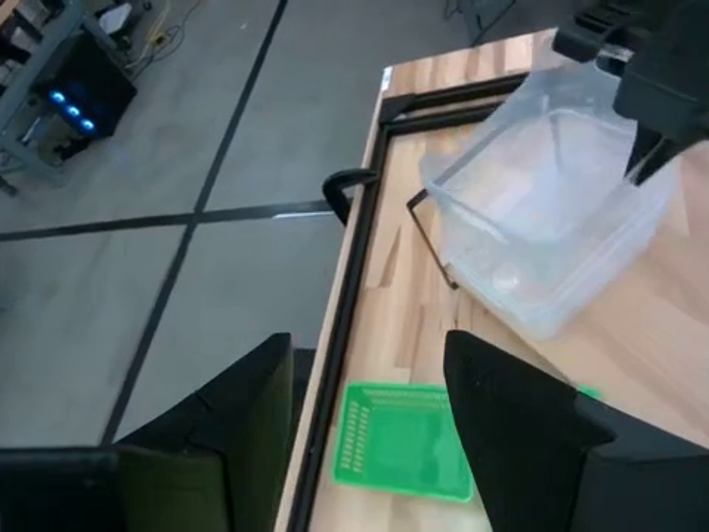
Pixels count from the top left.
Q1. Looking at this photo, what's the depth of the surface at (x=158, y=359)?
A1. 198.5 cm

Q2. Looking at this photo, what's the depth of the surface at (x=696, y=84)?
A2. 25.0 cm

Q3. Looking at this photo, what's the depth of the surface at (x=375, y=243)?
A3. 74.3 cm

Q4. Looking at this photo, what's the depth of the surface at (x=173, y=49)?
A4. 363.0 cm

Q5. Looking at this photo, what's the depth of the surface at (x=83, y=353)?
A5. 218.9 cm

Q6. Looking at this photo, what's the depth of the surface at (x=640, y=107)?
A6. 26.5 cm

